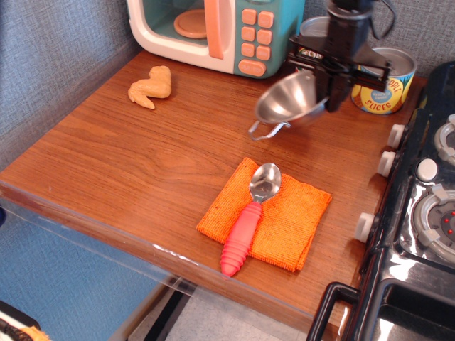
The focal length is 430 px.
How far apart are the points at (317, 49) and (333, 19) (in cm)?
3.7
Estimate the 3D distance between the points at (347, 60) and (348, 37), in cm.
2.4
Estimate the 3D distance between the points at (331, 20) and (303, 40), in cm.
4.5
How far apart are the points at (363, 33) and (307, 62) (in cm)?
6.1
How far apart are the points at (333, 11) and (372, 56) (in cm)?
6.3
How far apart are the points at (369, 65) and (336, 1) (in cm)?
6.7
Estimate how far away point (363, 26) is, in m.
0.40
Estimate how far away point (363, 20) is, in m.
0.38
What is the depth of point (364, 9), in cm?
38.1
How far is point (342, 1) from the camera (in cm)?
37.8
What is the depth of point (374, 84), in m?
0.42
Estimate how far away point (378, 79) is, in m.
0.42
